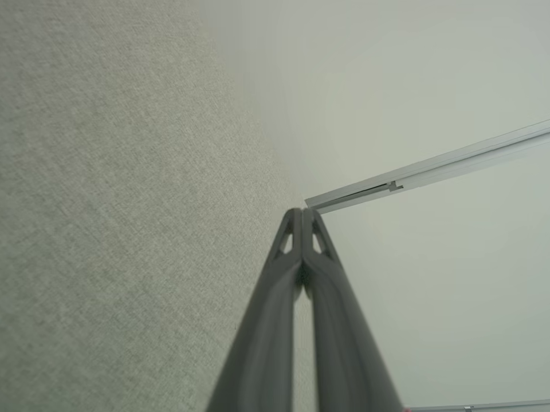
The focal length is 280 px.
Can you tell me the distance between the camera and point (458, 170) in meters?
0.637

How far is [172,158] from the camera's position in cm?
22.3

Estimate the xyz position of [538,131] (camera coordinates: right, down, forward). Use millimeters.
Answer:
(582, -166, 537)

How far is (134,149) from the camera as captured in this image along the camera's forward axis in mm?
198

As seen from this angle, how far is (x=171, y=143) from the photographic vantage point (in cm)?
22.7

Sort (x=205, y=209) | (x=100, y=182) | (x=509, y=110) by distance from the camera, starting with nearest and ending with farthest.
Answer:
(x=100, y=182), (x=205, y=209), (x=509, y=110)

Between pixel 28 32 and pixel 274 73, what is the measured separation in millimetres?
542

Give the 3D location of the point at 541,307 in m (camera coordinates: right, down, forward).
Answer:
(0.686, 0.267, 0.633)

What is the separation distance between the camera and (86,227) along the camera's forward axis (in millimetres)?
158

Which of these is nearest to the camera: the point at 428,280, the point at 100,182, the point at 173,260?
the point at 100,182

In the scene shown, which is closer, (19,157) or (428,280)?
(19,157)

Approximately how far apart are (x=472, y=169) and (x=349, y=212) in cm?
32.7

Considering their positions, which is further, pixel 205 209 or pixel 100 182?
pixel 205 209

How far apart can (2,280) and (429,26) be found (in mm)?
689

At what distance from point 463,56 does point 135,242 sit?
2.175 ft

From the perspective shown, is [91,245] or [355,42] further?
[355,42]

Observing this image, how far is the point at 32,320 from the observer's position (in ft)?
0.427

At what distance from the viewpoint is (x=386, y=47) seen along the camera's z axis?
549 millimetres

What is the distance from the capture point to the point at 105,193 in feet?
0.563

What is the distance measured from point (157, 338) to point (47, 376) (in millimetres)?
53

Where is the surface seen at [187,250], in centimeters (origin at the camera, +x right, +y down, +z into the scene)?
(-6.1, 3.1, 20.7)

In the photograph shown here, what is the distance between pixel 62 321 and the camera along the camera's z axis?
139 mm

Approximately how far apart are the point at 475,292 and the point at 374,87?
61.3 cm
